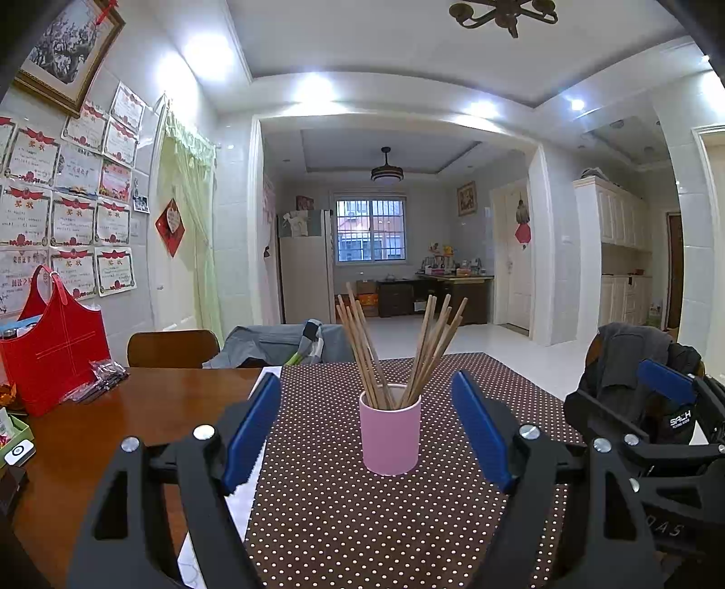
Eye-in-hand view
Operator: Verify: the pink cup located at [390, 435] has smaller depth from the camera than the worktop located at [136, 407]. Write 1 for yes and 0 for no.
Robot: 1
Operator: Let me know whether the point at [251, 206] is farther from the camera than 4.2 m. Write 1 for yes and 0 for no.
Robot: 0
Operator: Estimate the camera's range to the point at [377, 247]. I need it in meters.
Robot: 4.8
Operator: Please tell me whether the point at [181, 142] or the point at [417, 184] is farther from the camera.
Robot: point at [417, 184]
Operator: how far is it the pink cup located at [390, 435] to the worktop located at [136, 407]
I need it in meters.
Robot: 0.6
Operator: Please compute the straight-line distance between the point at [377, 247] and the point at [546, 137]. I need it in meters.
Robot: 3.3
